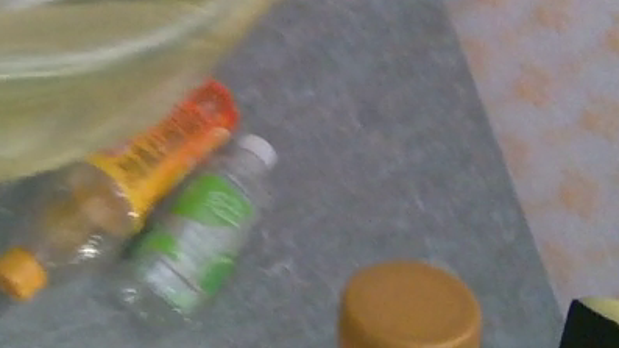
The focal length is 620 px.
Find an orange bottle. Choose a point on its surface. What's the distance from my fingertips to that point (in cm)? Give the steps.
Where the fingertips would meet: pixel (259, 330), depth ≈ 9.4 cm
Orange bottle: pixel (108, 194), depth ≈ 39.0 cm
Forward = object depth - fingertip depth = 39.0 - 9.4 = 29.6 cm
Right of the fingertips ≈ -9.2 cm
Down from the fingertips ≈ 2.3 cm
Distance = √(forward² + right² + down²) = √(29.6² + (-9.2)² + 2.3²) = 31.1 cm
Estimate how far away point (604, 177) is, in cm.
69.0
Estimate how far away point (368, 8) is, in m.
0.709
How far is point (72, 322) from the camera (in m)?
0.403
